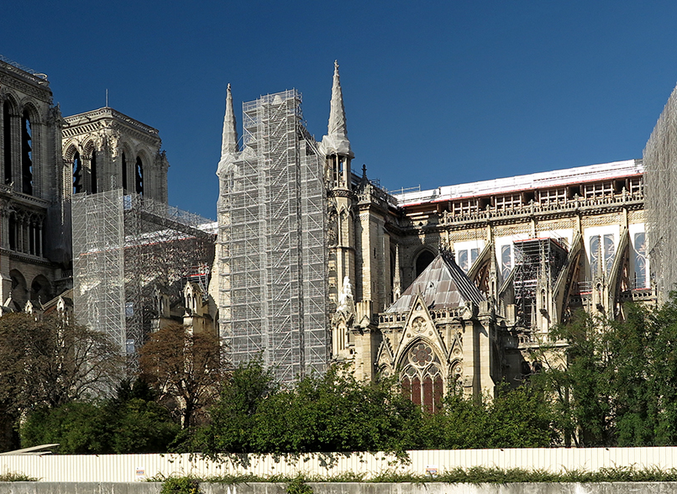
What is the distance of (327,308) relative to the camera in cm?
5128

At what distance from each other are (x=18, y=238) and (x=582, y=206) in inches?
1568

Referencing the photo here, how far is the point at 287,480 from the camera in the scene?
25.8 metres

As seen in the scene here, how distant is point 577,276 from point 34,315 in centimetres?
2910

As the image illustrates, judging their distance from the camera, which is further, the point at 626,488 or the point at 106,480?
the point at 106,480

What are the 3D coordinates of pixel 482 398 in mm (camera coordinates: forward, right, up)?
(39237, 5323, -5588)

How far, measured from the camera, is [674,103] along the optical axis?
4627 cm

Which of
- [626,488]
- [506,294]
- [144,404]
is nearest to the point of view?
[626,488]

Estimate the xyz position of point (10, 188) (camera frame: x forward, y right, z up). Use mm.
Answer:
(73941, -22884, 4091)

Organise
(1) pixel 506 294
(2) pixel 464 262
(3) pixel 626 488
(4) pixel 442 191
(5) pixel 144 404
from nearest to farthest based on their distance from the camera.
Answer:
(3) pixel 626 488 → (5) pixel 144 404 → (1) pixel 506 294 → (2) pixel 464 262 → (4) pixel 442 191

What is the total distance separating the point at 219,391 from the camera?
135ft

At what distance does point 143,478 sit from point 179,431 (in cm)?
958

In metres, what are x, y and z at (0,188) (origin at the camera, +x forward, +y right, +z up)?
(72.63, -23.17, 4.02)

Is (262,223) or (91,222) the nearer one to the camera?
(262,223)

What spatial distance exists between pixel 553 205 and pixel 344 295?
15.3 meters

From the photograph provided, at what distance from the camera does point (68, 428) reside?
1438 inches

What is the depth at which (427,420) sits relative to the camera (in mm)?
30914

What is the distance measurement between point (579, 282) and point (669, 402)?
23.2 m

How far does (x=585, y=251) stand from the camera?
5619cm

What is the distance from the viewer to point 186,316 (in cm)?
5993

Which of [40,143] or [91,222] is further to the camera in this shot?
[40,143]

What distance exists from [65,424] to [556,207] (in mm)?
31595

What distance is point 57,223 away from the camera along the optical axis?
257 feet
